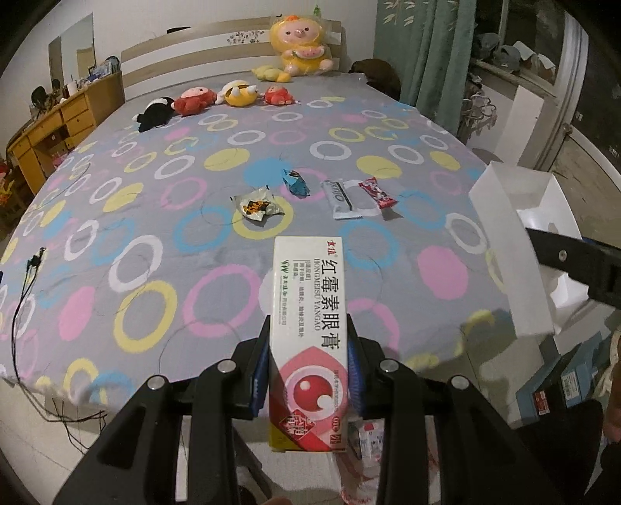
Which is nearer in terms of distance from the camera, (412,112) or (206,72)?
(412,112)

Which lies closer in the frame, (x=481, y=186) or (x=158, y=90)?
(x=481, y=186)

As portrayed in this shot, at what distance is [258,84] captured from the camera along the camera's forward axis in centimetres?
106.4

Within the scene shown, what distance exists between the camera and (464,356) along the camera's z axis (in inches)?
10.17

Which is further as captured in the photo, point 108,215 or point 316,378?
point 108,215

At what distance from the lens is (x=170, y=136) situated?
0.610m

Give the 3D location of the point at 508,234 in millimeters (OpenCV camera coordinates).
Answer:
(103, -14, 91)

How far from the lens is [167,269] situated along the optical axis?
0.304 m

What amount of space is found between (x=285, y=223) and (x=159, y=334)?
0.247m

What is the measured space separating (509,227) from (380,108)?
39.42 inches

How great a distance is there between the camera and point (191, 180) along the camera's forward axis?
0.442 meters

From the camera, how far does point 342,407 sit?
0.083 m

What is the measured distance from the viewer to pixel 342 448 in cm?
7.4

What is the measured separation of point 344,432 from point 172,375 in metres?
0.228

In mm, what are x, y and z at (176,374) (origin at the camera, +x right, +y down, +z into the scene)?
(-150, 128, 219)

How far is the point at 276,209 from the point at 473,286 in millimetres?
347

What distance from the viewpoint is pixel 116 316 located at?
0.818ft
